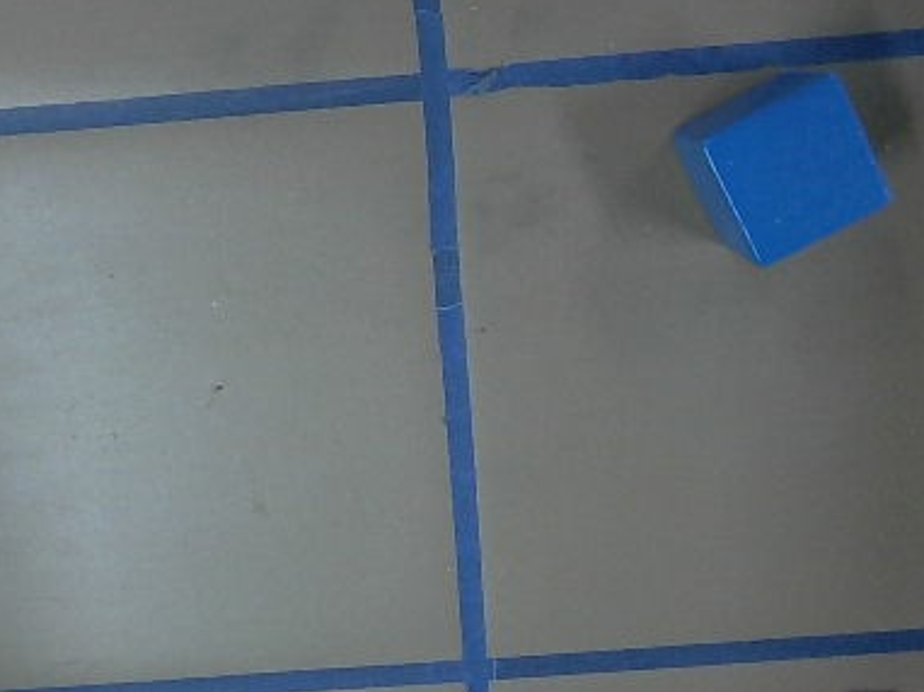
- the blue block at <784, 168> width estimate: 2 inches
